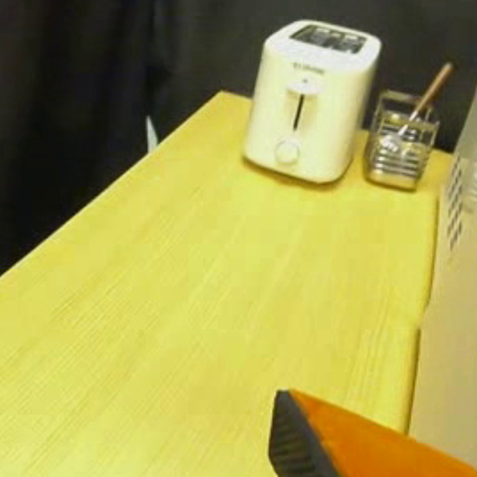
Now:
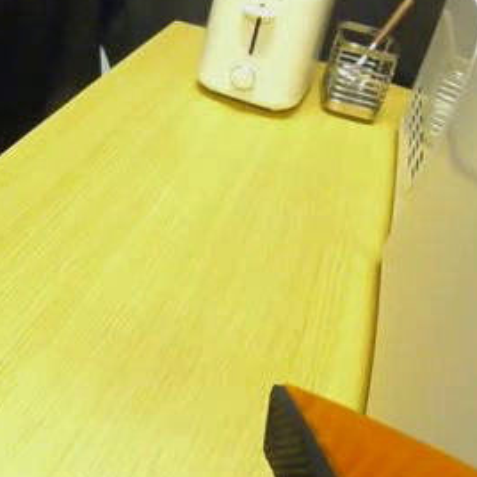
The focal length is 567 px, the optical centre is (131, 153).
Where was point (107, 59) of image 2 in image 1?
[155, 133]
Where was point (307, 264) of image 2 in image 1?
[348, 333]
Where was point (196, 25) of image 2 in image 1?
[242, 97]
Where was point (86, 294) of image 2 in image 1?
[139, 365]
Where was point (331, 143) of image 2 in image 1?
[375, 213]
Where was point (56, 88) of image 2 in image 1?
[106, 162]
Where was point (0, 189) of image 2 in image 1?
[57, 262]
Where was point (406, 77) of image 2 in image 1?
[447, 143]
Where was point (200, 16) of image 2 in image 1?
[245, 89]
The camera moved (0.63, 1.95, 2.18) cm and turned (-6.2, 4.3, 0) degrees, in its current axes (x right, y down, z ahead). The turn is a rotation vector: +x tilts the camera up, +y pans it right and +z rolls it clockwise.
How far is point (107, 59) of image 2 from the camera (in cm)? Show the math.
Same point in image 1: (155, 133)
Lens distortion: too large to triangulate
Depth ≈ 95.2 cm
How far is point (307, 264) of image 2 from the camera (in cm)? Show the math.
Same point in image 1: (348, 333)
Lens distortion: too large to triangulate
Depth ≈ 40.0 cm
